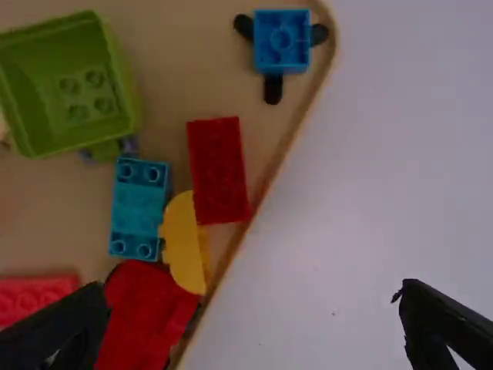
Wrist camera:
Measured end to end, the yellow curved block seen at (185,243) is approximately 6.0 cm.
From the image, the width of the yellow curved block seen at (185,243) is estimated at 2.2 cm.
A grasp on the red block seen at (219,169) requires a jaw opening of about 3.3 cm.
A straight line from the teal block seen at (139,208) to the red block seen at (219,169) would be 5.6 cm long.
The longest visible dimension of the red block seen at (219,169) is 6.4 cm.
